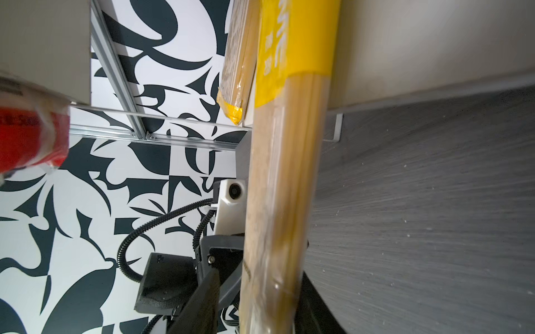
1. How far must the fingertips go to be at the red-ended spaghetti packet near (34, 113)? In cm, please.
17.6
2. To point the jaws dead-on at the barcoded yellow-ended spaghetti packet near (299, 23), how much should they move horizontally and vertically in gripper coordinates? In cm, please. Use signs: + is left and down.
[-1.6, -10.0]
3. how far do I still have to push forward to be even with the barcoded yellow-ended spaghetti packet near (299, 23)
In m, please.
0.014
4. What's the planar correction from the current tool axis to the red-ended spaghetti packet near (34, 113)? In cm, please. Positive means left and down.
[14.9, -6.2]
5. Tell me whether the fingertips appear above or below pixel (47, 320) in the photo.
above
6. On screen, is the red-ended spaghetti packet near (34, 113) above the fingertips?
yes
